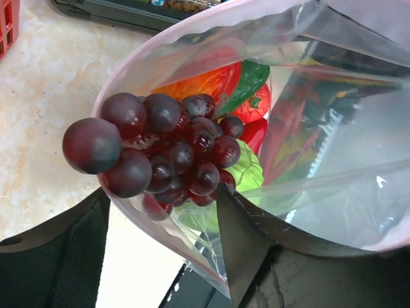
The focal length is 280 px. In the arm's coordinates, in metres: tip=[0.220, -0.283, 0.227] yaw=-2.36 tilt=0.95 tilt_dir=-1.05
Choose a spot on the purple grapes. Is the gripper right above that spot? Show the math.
Purple grapes: at (164, 151)
Going straight down, the gripper lands at: (165, 190)
Offset right in the image ≈ -0.004 m
Offset up in the image ≈ 0.020 m
Image right, in the arm's axes = (cos(yaw), sin(yaw)) = (cos(-2.36), sin(-2.36)) = (-0.710, -0.704)
Image up, in the arm's axes = (-sin(yaw), cos(yaw)) = (0.704, -0.710)
Move = offset right * image right + offset up * image up = -0.004 * (-0.710, -0.704) + 0.020 * (0.704, -0.710) = (0.017, -0.011) m
Goal = tip + move = (0.220, -0.283) + (0.017, -0.011) = (0.237, -0.294) m
Length of the move = sqrt(0.017^2 + (-0.011)^2) = 0.02025 m
Lined up (within 0.02 m)? 0.02025 >= 0.02, so no
